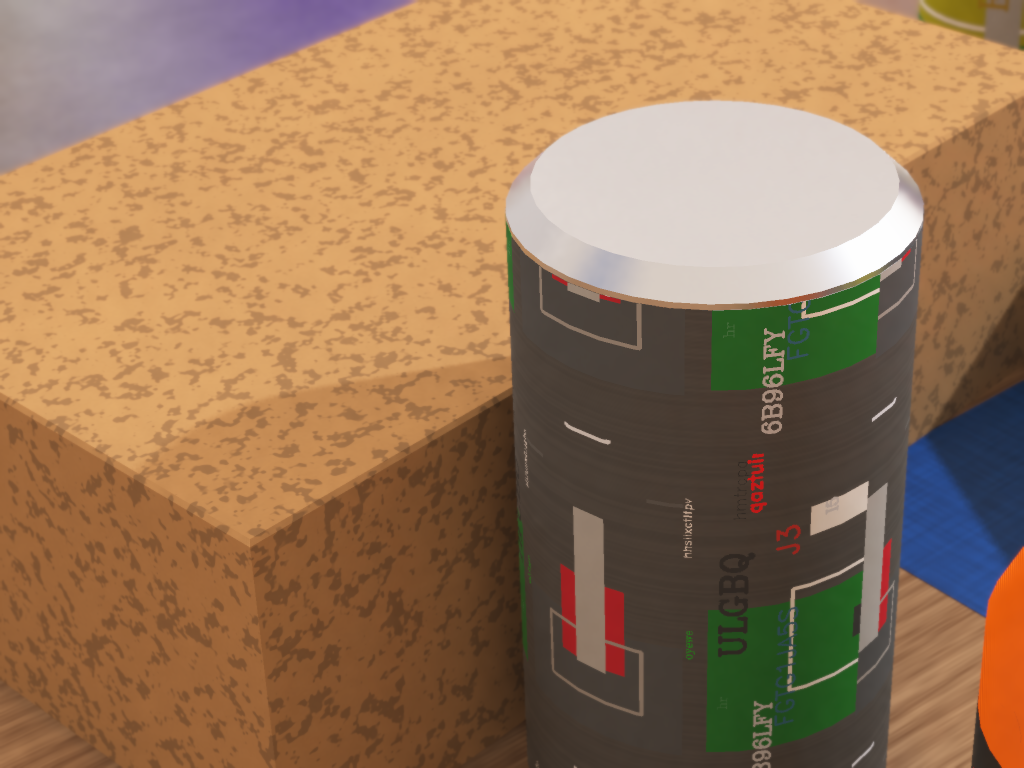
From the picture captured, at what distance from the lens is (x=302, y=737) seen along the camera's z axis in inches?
15.24

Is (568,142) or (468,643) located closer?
(568,142)

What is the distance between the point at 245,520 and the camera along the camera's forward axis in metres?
0.36

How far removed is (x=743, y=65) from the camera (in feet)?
1.67

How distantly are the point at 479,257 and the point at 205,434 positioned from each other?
7.5 cm

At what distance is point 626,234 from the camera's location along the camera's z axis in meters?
0.34

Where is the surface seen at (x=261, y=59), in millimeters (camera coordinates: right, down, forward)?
(-261, -338, 2369)

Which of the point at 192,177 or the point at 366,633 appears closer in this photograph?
the point at 366,633

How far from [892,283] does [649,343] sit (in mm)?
39

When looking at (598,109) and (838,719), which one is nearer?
(838,719)

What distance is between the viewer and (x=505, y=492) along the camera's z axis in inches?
15.95

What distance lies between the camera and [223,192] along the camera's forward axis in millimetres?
465

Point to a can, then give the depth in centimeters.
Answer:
(711,437), 34.5 centimeters

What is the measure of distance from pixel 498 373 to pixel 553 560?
0.04 metres

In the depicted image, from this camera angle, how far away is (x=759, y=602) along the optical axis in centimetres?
36.3

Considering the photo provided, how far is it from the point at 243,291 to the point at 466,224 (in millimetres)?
48

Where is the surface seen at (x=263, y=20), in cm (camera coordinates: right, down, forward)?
(-26.8, -39.2, 245.8)

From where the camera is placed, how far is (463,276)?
0.43 metres
